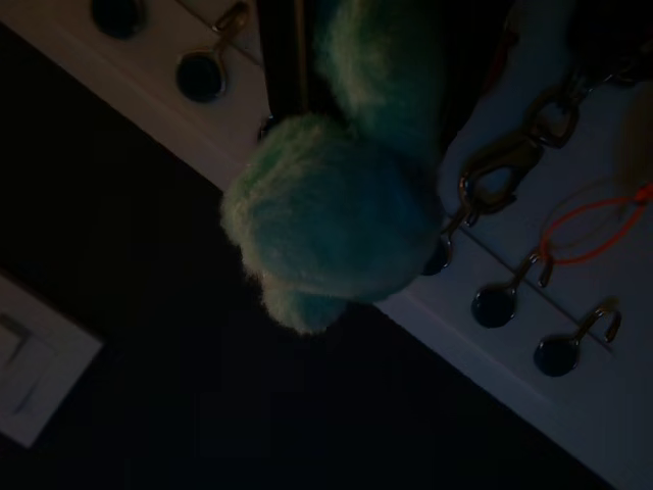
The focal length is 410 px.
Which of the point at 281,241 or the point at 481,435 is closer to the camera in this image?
the point at 281,241

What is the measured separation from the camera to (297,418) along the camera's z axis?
24.9cm

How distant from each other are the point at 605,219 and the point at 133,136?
0.232 meters

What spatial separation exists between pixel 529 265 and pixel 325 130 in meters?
0.166

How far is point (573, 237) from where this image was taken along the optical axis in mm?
188

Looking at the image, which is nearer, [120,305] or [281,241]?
[281,241]

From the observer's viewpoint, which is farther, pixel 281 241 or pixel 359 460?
pixel 359 460

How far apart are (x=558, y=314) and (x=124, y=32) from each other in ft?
0.807

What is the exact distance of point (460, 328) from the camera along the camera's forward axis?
0.212 meters

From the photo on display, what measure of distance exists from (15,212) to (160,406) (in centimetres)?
14.3

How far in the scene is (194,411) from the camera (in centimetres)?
25.5

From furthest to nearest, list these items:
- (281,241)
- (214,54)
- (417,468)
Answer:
(417,468), (214,54), (281,241)

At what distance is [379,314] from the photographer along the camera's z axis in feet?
0.729

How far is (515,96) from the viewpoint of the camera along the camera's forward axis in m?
0.170

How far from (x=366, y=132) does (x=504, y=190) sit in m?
0.144

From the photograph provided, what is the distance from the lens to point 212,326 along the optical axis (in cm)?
23.9

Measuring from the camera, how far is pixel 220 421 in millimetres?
255

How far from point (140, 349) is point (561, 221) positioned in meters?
0.243

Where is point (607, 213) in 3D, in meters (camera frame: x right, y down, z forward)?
(0.128, -0.017, 0.183)

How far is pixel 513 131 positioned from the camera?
174mm

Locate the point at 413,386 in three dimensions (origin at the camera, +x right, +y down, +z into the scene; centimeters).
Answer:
(5.1, 7.8, 23.4)

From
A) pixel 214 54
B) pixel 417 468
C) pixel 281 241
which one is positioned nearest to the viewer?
pixel 281 241

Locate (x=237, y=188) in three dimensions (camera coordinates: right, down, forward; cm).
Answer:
(-1.5, -1.1, 6.8)
